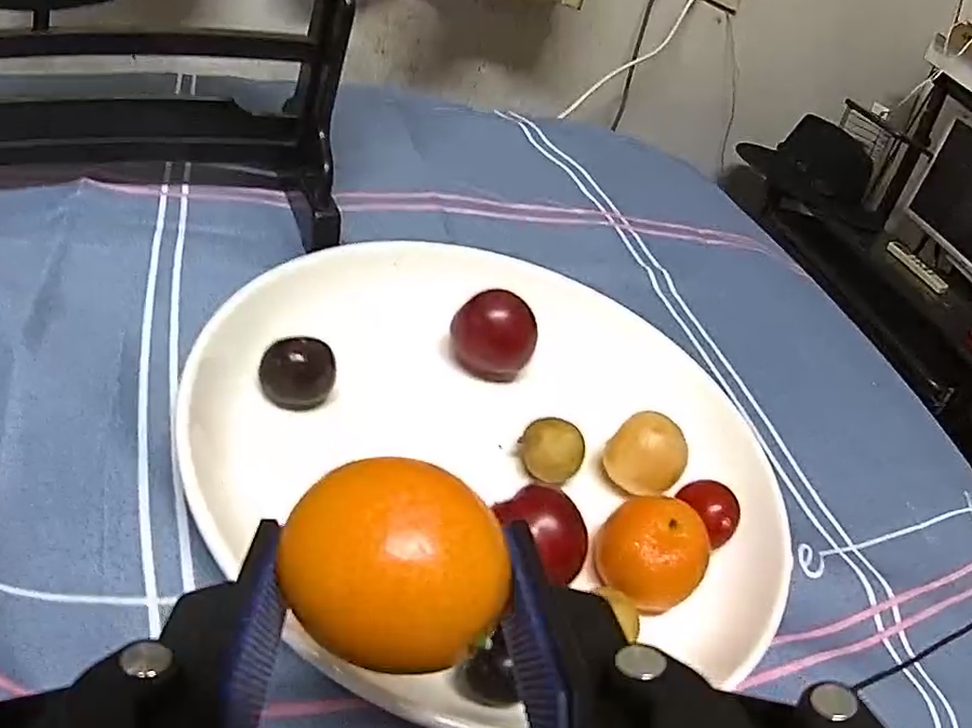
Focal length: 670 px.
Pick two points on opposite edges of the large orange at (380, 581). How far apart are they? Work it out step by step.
Real size ≈ 3.5 cm
Edges: (323, 647), (465, 484)
Size in the image = √((465 − 323)² + (647 − 484)²) = 216 px
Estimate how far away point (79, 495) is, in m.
0.218
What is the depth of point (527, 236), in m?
0.423
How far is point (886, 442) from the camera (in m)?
0.347
